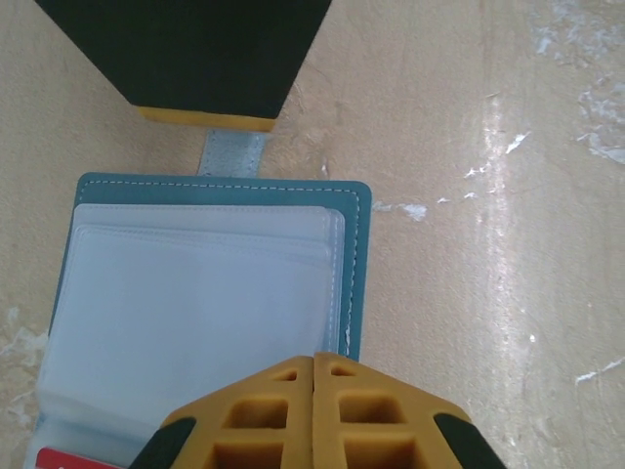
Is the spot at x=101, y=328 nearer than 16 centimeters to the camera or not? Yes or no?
yes
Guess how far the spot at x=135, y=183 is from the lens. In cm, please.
I'd say 13.4 centimeters.
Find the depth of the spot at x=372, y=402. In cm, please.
Close to 7.2 centimeters.
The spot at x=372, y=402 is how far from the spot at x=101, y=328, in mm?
It's about 95 millimeters.
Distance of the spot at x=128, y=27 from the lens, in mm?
Looks like 72 millimeters.
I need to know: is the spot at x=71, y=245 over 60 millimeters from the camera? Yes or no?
yes
